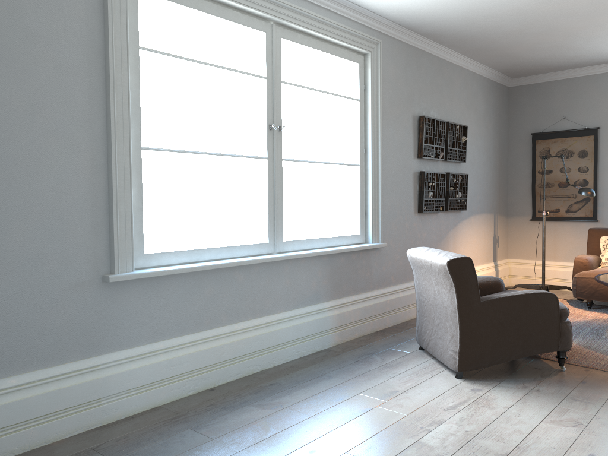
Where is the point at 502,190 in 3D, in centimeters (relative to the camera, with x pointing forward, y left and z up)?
(691, -260, 44)

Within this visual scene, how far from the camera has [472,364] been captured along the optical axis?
132 inches

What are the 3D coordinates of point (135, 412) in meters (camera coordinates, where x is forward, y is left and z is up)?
(2.87, 0.92, -1.03)

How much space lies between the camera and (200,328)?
10.7ft

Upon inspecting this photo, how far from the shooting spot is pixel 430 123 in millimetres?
5256

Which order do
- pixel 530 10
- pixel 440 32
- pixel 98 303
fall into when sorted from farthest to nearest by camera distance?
pixel 440 32 > pixel 530 10 > pixel 98 303

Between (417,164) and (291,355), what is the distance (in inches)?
95.3

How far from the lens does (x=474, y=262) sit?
6303mm

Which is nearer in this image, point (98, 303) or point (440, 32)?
point (98, 303)

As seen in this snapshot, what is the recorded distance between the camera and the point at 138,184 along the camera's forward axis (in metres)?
2.95

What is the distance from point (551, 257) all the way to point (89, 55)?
6032 mm

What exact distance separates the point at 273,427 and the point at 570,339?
209cm

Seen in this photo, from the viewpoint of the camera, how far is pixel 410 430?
2.63 m

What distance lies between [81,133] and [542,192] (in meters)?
5.86

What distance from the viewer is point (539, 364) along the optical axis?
3652mm

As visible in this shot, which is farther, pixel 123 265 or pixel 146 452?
pixel 123 265

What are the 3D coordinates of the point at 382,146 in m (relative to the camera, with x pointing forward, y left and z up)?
(4.74, -0.71, 0.70)

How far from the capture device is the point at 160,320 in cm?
303

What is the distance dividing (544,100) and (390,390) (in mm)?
5076

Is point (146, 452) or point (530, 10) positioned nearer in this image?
point (146, 452)

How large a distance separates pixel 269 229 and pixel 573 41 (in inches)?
152

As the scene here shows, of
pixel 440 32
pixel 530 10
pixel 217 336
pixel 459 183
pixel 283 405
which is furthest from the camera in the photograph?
pixel 459 183

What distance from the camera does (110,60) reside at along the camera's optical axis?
8.94 ft
